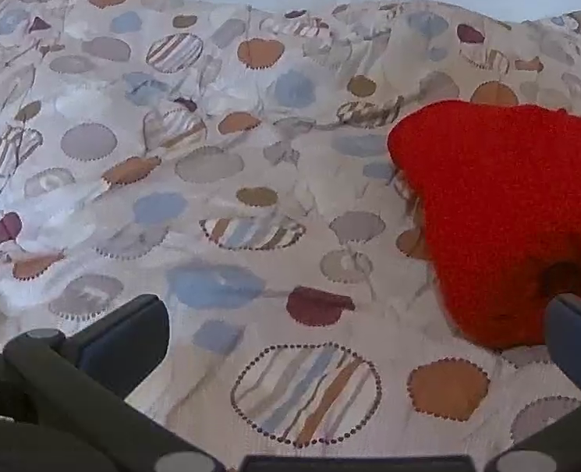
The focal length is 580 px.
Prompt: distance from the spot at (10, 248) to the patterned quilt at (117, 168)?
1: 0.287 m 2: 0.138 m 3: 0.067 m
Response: 2

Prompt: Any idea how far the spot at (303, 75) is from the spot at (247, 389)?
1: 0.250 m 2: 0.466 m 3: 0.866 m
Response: 2

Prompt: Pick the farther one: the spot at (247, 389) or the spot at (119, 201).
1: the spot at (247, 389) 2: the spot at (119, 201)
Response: 2

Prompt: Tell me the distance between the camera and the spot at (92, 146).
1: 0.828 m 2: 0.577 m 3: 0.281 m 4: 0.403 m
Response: 2

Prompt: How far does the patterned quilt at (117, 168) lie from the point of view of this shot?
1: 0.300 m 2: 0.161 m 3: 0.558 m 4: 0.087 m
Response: 3

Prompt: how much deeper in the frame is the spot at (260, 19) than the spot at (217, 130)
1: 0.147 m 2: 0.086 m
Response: 1

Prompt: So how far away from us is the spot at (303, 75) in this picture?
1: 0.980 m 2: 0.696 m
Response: 2

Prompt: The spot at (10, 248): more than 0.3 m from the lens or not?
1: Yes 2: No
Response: 1

